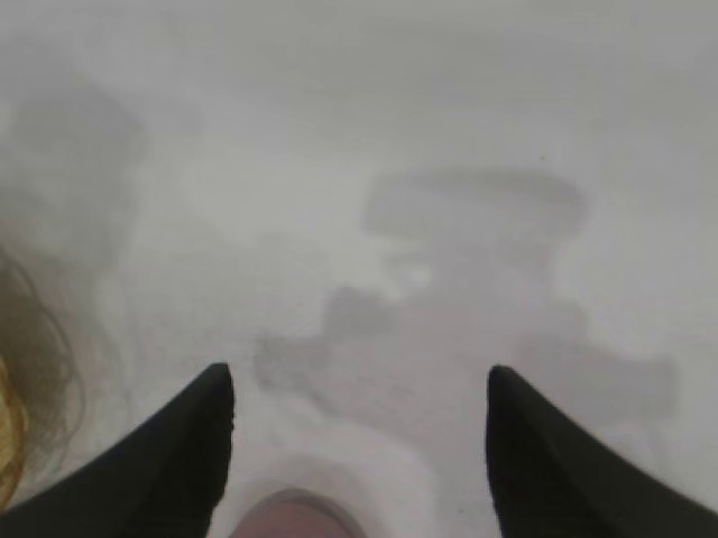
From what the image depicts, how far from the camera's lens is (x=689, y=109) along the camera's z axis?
0.215m

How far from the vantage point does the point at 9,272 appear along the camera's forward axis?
0.268 meters

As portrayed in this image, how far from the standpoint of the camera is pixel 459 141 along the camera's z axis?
231mm

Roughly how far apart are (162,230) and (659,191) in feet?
0.663

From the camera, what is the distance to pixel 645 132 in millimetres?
217

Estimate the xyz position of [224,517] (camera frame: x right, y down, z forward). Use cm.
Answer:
(-5.8, 10.9, 24.3)

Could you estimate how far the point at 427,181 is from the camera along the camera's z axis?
0.232 metres

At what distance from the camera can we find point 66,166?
0.265 meters

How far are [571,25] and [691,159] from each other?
0.068 metres

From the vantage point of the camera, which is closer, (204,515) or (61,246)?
(204,515)

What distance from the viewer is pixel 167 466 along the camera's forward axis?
84 mm

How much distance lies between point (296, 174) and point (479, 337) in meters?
0.101

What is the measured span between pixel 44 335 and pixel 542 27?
0.251 metres

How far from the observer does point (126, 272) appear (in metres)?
0.256

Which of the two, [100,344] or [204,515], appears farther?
[100,344]

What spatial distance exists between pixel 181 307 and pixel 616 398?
0.179 meters

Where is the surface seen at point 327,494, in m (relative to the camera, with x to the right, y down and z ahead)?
(-0.014, 0.097, 0.235)

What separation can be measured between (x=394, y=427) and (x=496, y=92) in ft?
0.457

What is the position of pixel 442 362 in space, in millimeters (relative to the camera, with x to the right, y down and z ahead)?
(32, 42, 228)

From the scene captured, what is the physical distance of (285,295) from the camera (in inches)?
9.51

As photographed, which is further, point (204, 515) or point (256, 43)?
point (256, 43)
